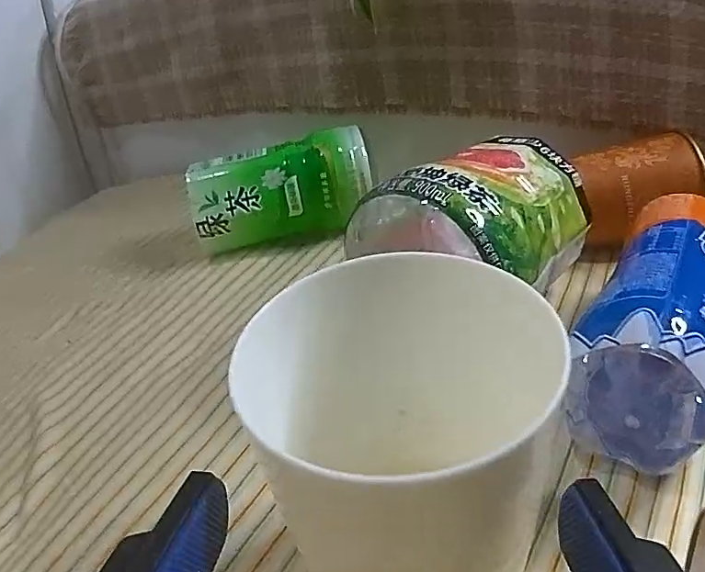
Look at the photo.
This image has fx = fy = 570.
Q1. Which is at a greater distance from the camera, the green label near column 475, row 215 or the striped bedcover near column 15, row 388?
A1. The striped bedcover.

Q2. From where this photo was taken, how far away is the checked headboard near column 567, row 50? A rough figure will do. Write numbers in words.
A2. Three hundred sixteen millimetres.

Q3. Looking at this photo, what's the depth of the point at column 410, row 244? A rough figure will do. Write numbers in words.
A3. Two hundred twenty-five millimetres.

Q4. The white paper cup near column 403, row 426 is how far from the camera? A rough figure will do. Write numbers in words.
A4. One hundred seventy millimetres.

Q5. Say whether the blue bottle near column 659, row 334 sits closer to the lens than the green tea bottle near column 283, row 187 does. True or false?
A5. True.

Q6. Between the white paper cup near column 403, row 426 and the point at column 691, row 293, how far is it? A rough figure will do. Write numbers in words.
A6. One hundred thirteen millimetres.

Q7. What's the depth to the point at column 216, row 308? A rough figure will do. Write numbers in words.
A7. Three hundred twenty-three millimetres.

